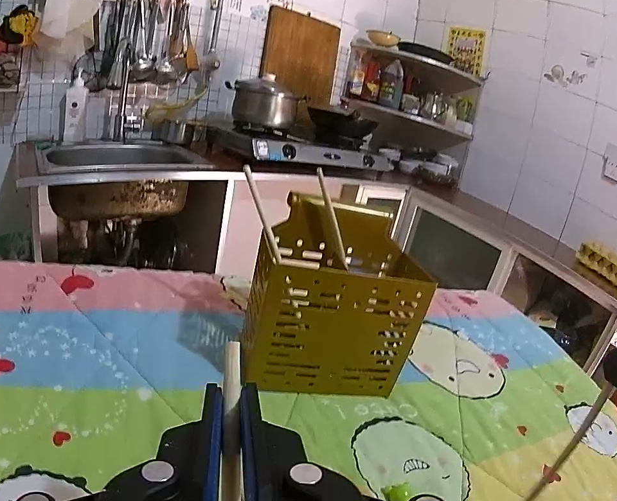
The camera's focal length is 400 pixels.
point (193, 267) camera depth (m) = 1.396
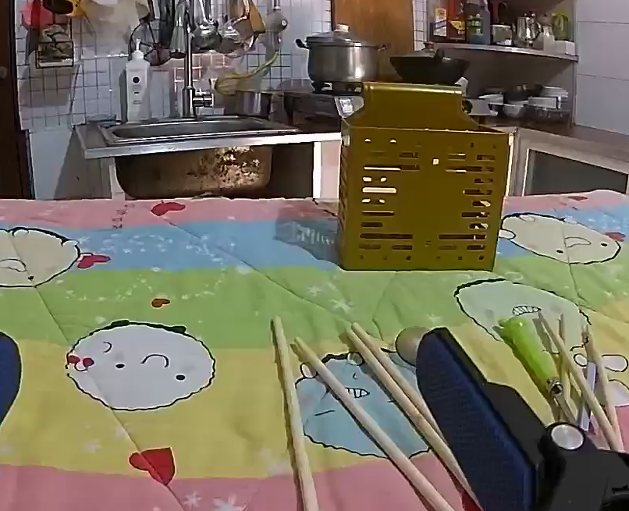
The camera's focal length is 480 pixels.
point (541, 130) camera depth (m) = 1.654
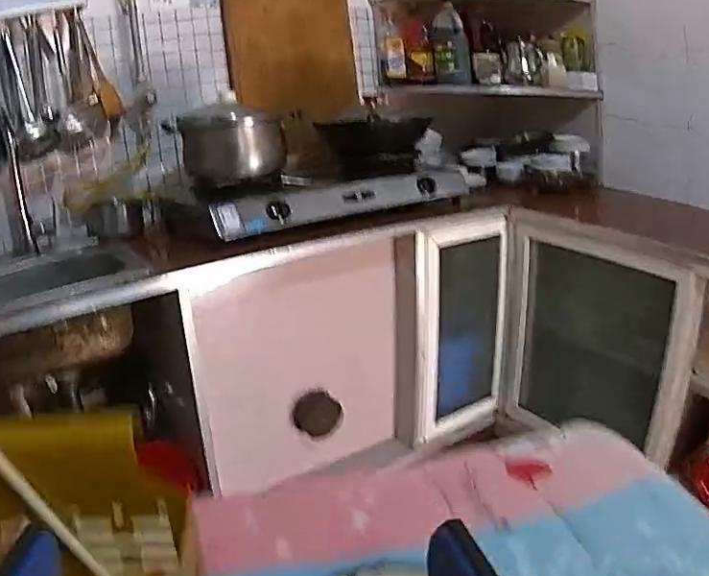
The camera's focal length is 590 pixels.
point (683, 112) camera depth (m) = 1.596
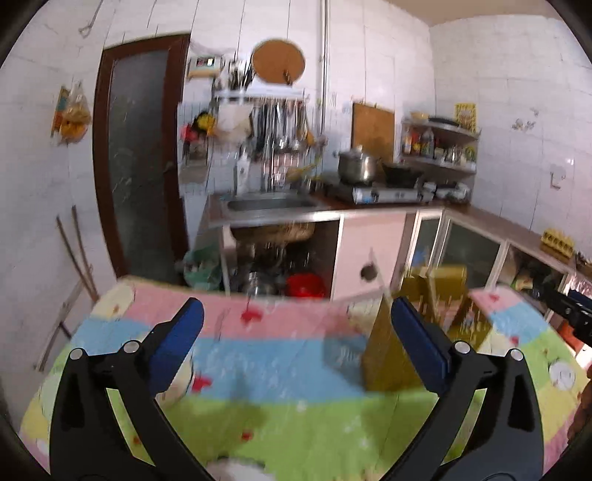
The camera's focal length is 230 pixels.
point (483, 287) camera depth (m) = 1.122
